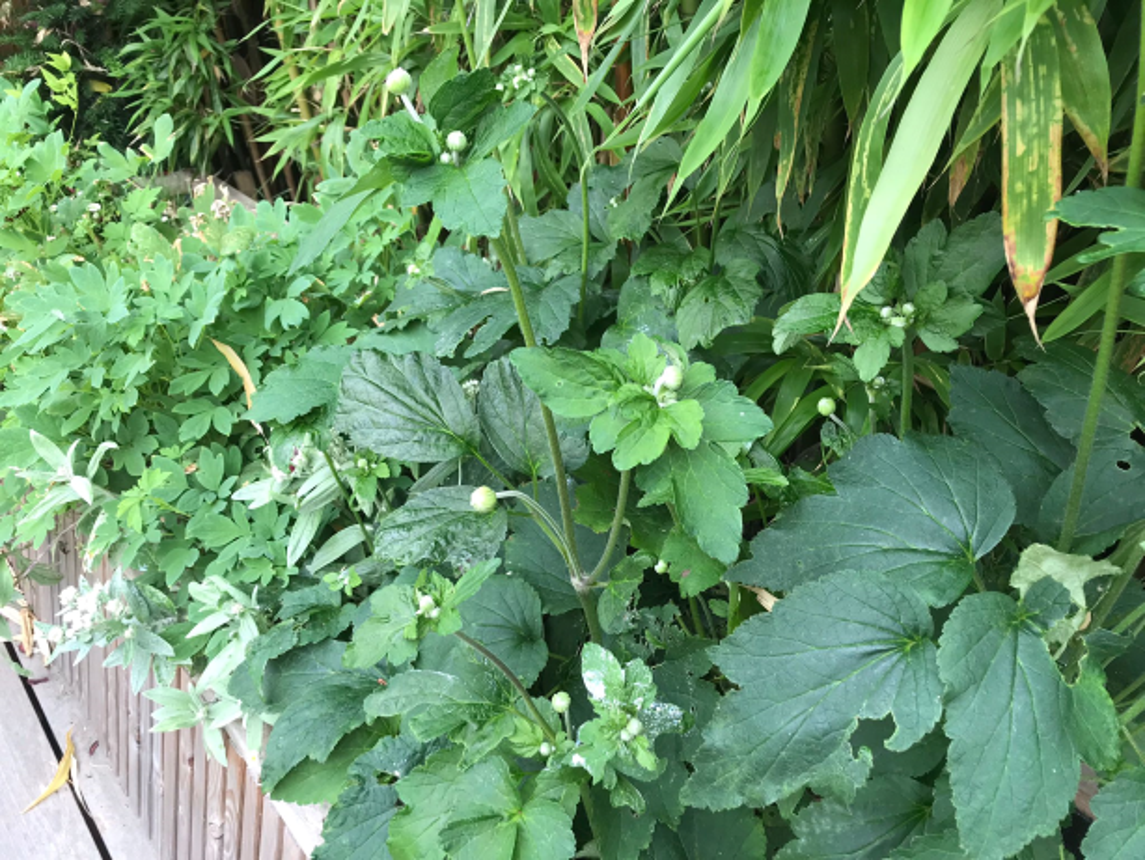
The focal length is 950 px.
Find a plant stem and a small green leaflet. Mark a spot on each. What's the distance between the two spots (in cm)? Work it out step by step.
Plant stem: pixel (552, 446), depth ≈ 41.8 cm
Small green leaflet: pixel (892, 521), depth ≈ 41.1 cm
Offset across the image ≈ 15.0 cm
Depth offset = 41.8 - 41.1 = 0.7 cm
Total distance = √(offset across the image² + depth offset²) = √(15.0² + 0.7²) = 15.0 cm
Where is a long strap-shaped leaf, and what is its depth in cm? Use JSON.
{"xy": [1028, 163], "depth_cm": 36.9}
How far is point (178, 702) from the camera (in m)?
0.604
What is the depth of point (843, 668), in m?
0.373
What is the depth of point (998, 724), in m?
0.343
